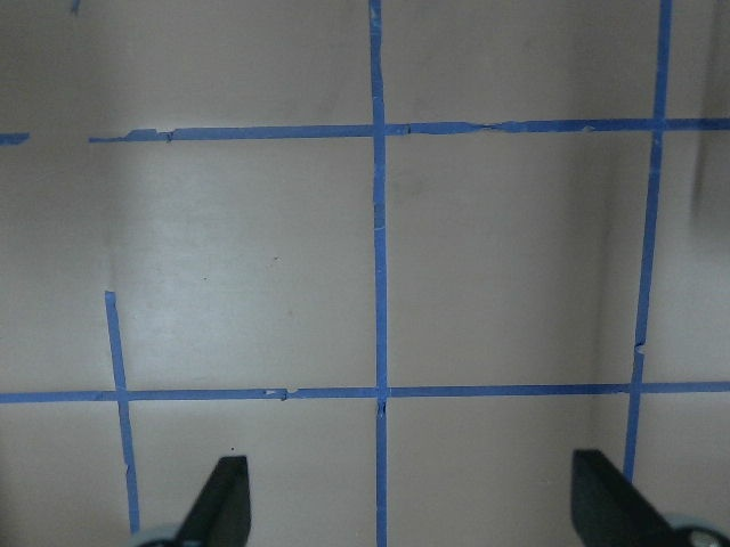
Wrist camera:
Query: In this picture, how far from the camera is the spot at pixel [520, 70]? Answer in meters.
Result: About 0.441 m from the camera.
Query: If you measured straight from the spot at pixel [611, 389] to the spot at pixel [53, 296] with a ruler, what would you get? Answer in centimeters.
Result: Around 52.6 cm, point to point.
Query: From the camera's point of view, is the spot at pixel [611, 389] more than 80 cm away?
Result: No
